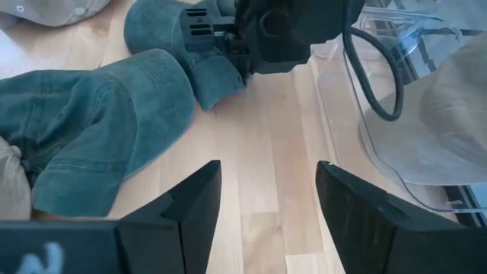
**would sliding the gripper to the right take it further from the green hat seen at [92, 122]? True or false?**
True.

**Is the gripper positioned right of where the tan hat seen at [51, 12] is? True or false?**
True.

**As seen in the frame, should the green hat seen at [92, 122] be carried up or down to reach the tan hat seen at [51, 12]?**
Up.

